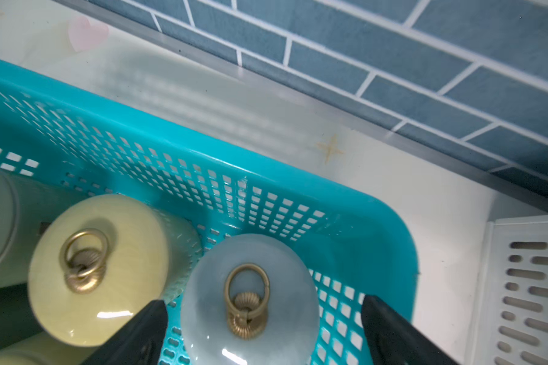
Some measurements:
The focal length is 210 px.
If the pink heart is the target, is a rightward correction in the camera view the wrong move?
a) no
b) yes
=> b
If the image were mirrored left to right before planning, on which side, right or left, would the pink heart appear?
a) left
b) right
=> b
